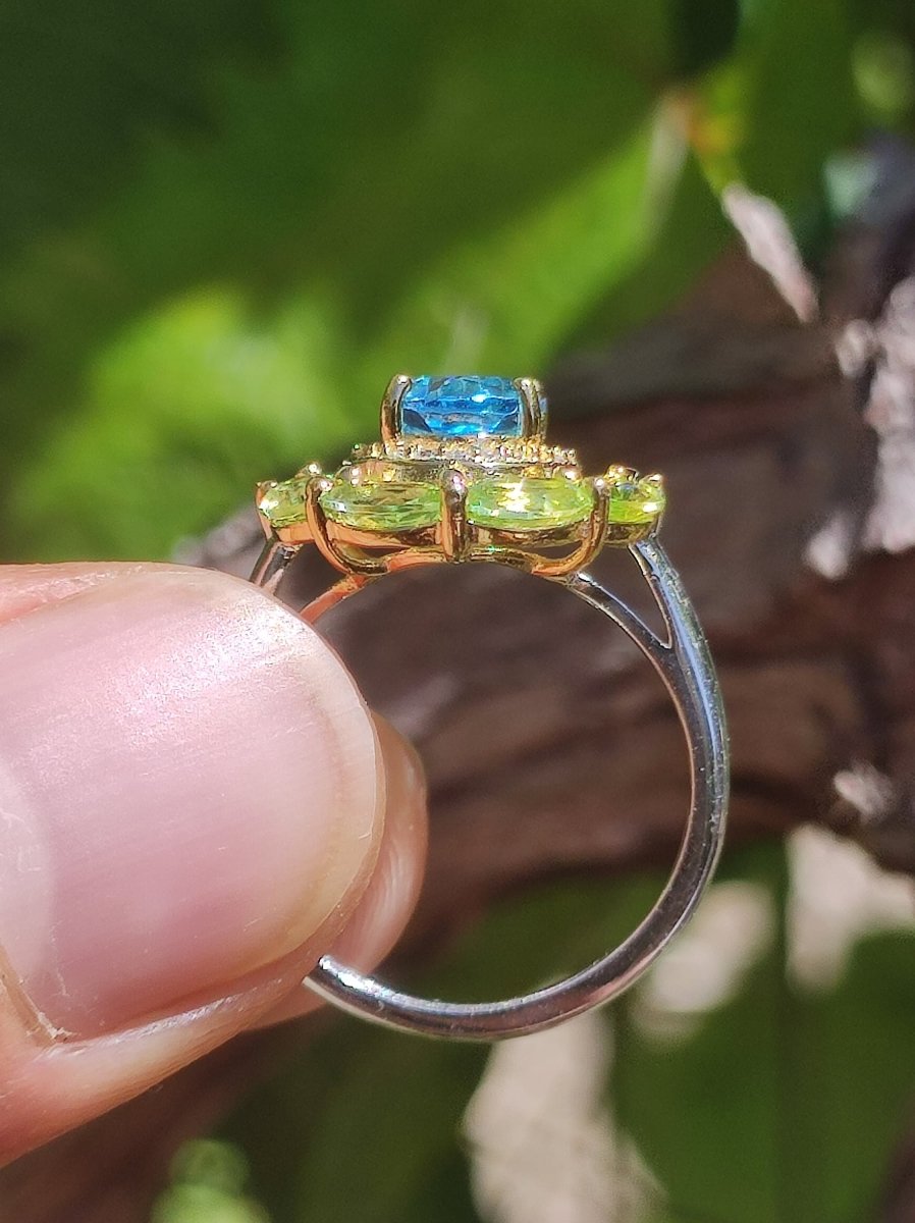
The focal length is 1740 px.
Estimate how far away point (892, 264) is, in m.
0.091
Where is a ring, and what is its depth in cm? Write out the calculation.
Pixel: (544, 531)
Opposite edges: (441, 379), (603, 1001)
Size in pixels = √((603 − 441)² + (1001 − 379)²) = 643 px
Actual size ≈ 2.7 cm
Depth = focal length × actual size ÷ size in pixels = 1740 × 2.7 ÷ 643 = 7.3 cm
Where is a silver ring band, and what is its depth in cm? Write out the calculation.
Pixel: (688, 867)
Opposite edges: (468, 1040), (688, 599)
Size in pixels = √((688 − 468)² + (1040 − 599)²) = 493 px
Actual size ≈ 2.3 cm
Depth = focal length × actual size ÷ size in pixels = 1740 × 2.3 ÷ 493 = 8.1 cm
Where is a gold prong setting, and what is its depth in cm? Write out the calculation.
Pixel: (462, 495)
Opposite edges: (256, 499), (663, 495)
Size in pixels = √((663 − 256)² + (499 − 495)²) = 407 px
Actual size ≈ 1.7 cm
Depth = focal length × actual size ÷ size in pixels = 1740 × 1.7 ÷ 407 = 7.3 cm
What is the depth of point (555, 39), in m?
0.098
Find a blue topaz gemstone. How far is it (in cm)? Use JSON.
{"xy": [462, 408], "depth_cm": 7.3}
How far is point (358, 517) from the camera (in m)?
0.070
